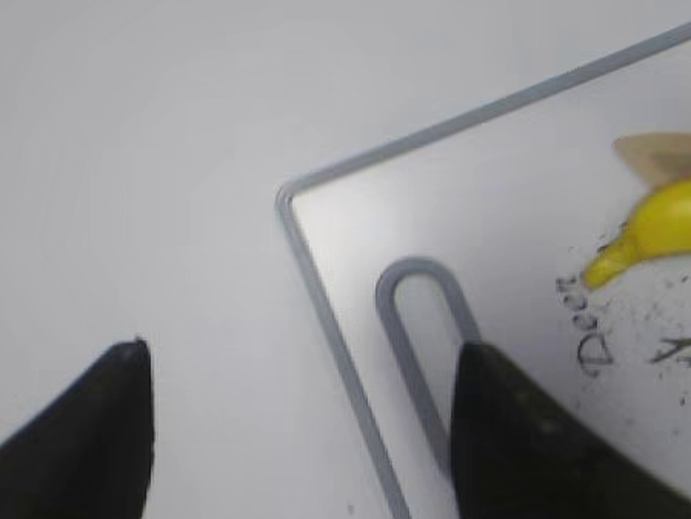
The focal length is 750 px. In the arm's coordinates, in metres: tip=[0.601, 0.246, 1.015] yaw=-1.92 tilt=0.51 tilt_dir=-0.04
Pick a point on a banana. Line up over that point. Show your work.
Banana: pixel (684, 224)
Where the gripper would land: (376, 332)
Gap right in the picture ≈ 0.129 m
Gap up in the picture ≈ 0.050 m
Picture right, in the arm's axes = (cos(yaw), sin(yaw)) = (cos(-1.92), sin(-1.92)) = (-0.342, -0.940)
Picture up, in the arm's axes = (-sin(yaw), cos(yaw)) = (0.940, -0.342)
Move = gap right × picture right + gap up × picture up = 0.129 × (-0.342, -0.940) + 0.050 × (0.940, -0.342) = (0.003, -0.138) m
Goal = tip + move = (0.601, 0.246) + (0.003, -0.138) = (0.604, 0.108) m
Length of the move = √(0.003² + (-0.138)²) = 0.138 m
Already lined up (within 0.02 m)? 0.138 ≥ 0.02, so no
